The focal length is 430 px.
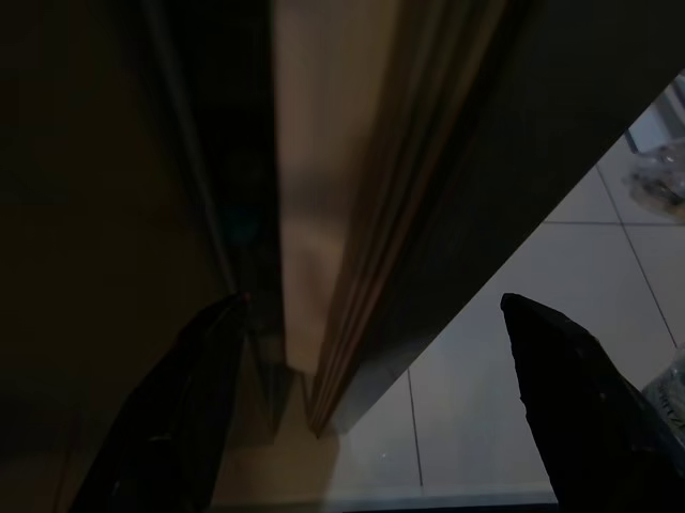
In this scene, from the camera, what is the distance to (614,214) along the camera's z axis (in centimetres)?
94.7

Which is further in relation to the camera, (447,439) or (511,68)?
(447,439)

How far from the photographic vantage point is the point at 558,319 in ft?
0.302

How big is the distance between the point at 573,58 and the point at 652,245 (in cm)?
106.4

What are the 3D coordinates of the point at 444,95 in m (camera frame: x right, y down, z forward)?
(0.019, -0.031, 0.080)

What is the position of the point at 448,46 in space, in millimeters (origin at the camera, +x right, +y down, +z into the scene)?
(20, -40, 80)

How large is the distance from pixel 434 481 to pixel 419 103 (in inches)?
30.54

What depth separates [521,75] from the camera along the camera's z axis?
0.071 meters

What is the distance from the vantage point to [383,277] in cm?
13.4

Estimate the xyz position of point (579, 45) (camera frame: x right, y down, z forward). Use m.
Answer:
(0.038, -0.034, 0.068)

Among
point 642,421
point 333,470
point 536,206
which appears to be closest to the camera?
point 642,421

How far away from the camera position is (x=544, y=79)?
72mm

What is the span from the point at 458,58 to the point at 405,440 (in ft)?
2.517

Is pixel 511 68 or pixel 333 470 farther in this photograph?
pixel 333 470

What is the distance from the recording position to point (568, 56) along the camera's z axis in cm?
6.8

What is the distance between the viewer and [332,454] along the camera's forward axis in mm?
731

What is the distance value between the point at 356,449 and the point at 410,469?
0.101m

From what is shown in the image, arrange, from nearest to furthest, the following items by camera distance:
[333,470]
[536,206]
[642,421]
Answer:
[642,421], [536,206], [333,470]

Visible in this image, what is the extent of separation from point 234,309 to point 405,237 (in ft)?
0.154

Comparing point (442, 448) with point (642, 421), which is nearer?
point (642, 421)

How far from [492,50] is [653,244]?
42.33 inches

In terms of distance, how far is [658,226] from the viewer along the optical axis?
94.2cm

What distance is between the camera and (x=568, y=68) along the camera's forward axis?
70 millimetres
